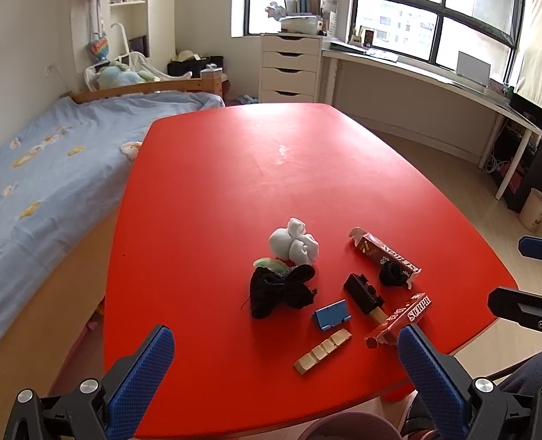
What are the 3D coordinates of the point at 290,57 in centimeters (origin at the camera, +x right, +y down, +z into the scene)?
(9.2, -92.2, 132.0)

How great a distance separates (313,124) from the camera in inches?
24.13

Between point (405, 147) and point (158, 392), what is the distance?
2.029m

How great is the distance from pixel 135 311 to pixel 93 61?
1.706m

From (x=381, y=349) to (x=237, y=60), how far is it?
2.296 m

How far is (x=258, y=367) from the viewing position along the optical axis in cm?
19.8

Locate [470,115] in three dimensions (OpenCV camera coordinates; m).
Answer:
(1.482, -0.862, 1.528)

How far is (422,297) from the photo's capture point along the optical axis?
232 mm

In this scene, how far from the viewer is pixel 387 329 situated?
195mm

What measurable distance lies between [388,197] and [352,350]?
0.260 metres

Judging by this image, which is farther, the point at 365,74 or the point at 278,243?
the point at 365,74

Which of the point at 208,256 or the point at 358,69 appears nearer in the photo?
the point at 208,256

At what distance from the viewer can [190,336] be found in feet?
0.714

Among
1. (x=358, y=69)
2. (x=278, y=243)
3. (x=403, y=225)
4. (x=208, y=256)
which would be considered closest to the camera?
(x=278, y=243)

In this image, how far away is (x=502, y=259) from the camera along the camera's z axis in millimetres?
936

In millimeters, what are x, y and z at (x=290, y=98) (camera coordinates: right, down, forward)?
(105, -725, 1481)

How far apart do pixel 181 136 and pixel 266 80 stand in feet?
3.662

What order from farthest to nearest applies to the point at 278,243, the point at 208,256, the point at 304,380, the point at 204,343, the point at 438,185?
the point at 438,185 → the point at 208,256 → the point at 278,243 → the point at 204,343 → the point at 304,380

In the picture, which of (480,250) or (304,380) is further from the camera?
(480,250)

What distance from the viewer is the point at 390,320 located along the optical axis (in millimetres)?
211

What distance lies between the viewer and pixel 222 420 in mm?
161

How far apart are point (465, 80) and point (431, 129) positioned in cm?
51.7

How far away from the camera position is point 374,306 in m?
0.233
